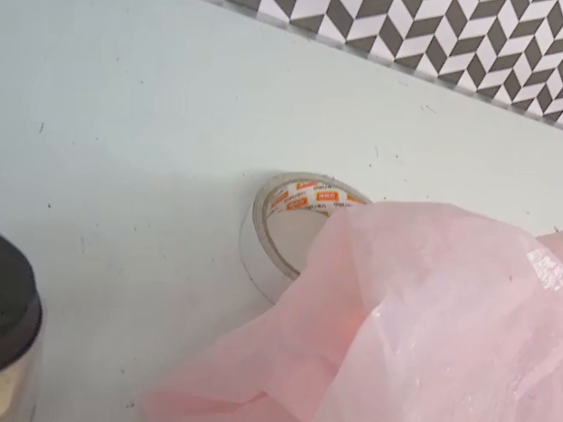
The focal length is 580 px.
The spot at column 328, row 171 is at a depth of 434 mm.
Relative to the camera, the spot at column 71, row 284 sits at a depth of 325 mm.
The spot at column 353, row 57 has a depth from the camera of 535 mm.
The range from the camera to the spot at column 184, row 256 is 354 mm.
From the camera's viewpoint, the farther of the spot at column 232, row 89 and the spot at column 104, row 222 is the spot at column 232, row 89.
